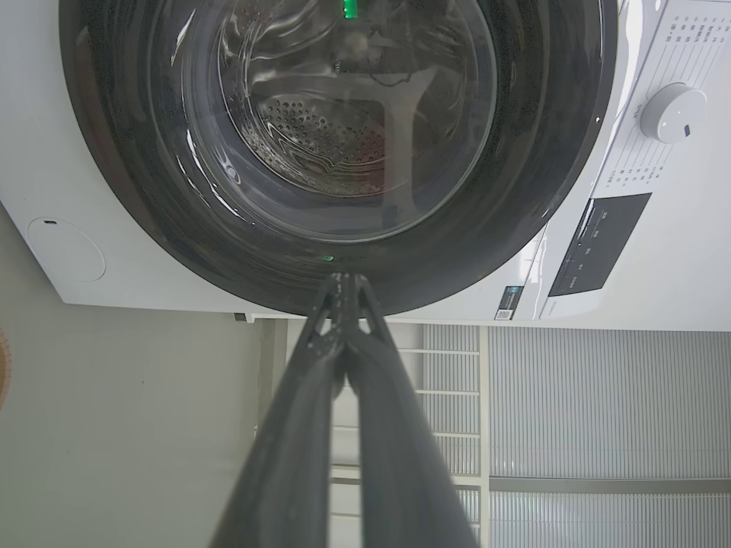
Tell which is farther away: the spot at (21, 450) or the spot at (68, 498). The spot at (68, 498).
Is the camera more than 1000 millimeters away from the spot at (55, 301)? No.
What's the z-distance of the spot at (557, 191) from the camera? About 380 millimeters.
Work out how far the spot at (465, 221) is from the camera's viewpoint. About 430 millimeters.
Is the spot at (419, 188) out past 200 millimeters from the camera? Yes.
